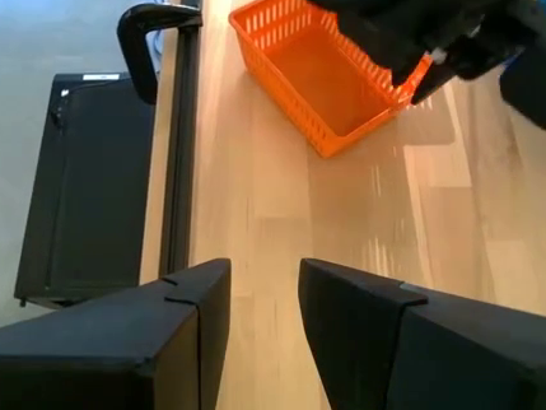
[request] Range to point (509,98)?
A) 245 mm B) 117 mm
[reply] A) 245 mm
[request] the camera and point (544,409) less than 20 mm apart?
A) No B) Yes
[reply] A) No
[request] Looking at this photo, what's the depth of point (186,94)?
A) 390 mm B) 89 mm C) 186 mm
[reply] A) 390 mm
[request] how far behind point (407,331), depth-wise, is point (261,150)?
A) 320 mm B) 637 mm C) 2534 mm D) 1271 mm
[reply] A) 320 mm
[request] Say whether point (3,85) sits closer to the lens than point (304,386) does.
A) Yes B) No
[reply] B) No
[request] Point (261,150) is how far from point (407,331)?
A) 328 mm B) 637 mm
[reply] A) 328 mm
